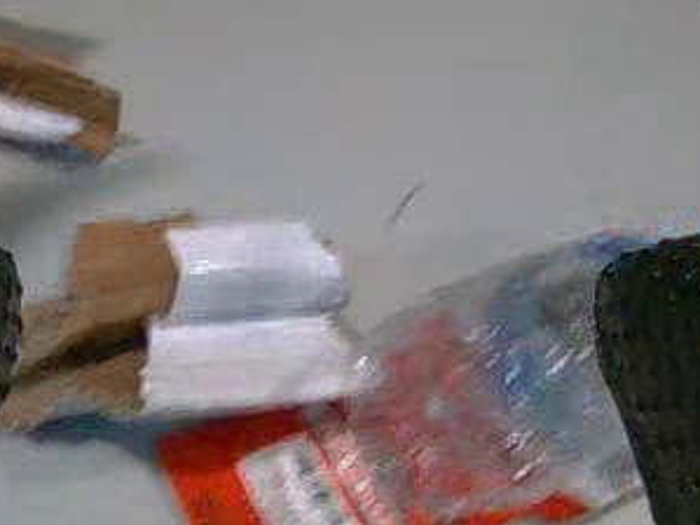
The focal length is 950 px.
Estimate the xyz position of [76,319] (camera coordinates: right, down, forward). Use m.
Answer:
(-0.073, 0.015, 0.250)

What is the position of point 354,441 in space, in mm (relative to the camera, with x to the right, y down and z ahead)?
(0, 45, 244)

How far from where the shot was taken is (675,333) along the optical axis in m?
0.093

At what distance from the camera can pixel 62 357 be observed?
24.9 cm

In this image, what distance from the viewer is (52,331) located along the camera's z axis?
9.82 inches

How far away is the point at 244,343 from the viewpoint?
24.3cm

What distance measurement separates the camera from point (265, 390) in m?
0.243

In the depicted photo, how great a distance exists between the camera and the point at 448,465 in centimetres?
23.7

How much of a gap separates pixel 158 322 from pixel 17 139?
0.374 feet

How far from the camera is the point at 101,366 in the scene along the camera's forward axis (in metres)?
0.247

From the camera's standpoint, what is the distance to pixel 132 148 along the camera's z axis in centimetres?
32.6

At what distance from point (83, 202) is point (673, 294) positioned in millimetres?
237

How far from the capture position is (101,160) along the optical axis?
31.7 cm

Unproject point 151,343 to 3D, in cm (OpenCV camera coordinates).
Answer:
(-5.3, 2.1, 24.8)
